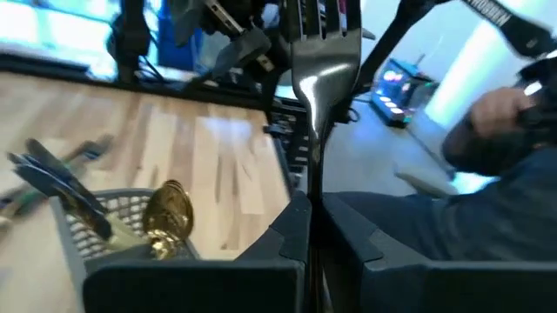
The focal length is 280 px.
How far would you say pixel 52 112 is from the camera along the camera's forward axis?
0.579 metres

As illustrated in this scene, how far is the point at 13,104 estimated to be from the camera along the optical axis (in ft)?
1.847

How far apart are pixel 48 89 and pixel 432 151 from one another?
3.172m

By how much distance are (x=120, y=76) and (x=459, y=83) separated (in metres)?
3.438

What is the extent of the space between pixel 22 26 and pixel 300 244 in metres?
3.425

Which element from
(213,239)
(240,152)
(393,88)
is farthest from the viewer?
(393,88)

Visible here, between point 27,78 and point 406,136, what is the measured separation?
10.491 ft

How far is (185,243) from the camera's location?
276mm

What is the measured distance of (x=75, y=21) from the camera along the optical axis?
2769mm

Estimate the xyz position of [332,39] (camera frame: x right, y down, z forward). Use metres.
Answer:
(0.020, -0.045, 0.106)

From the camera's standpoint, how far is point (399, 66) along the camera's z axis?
3074mm

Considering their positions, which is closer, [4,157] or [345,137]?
[4,157]

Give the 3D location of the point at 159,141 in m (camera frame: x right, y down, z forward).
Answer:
(-0.263, -0.040, 0.609)

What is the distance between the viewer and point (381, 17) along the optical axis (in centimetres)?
290.5

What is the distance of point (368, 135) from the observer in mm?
2870

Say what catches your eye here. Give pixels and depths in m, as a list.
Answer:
- fork (318, 52): 0.106 m

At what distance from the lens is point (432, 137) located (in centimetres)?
320.0

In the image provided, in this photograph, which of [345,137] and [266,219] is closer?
[266,219]
